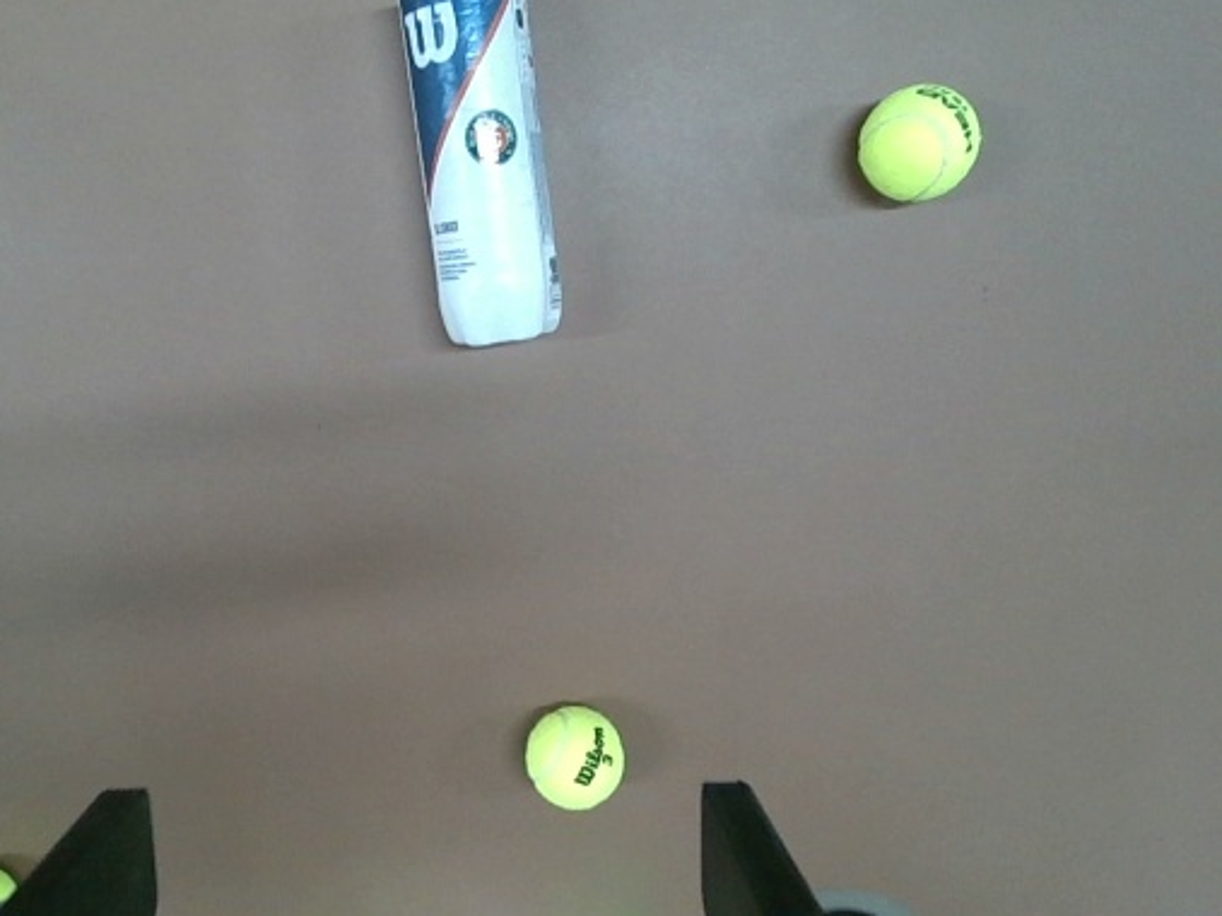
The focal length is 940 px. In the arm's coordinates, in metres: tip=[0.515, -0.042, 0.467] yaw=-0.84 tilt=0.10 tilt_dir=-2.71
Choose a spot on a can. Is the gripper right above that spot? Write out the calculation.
Can: pixel (480, 150)
Going straight down, the gripper lands at: (488, 398)
Offset right in the picture ≈ -0.001 m
Offset up in the picture ≈ 0.151 m
Picture right, in the arm's axes = (cos(yaw), sin(yaw)) = (cos(-0.84), sin(-0.84)) = (0.667, -0.745)
Picture up, in the arm's axes = (-sin(yaw), cos(yaw)) = (0.745, 0.667)
Move = offset right · picture right + offset up · picture up = -0.001 · (0.667, -0.745) + 0.151 · (0.745, 0.667) = (0.112, 0.101) m
Goal = tip + move = (0.515, -0.042) + (0.112, 0.101) = (0.627, 0.059) m
Length of the move = √(0.112² + 0.101²) = 0.151 m
Lined up (within 0.02 m)? 0.151 ≥ 0.02, so no
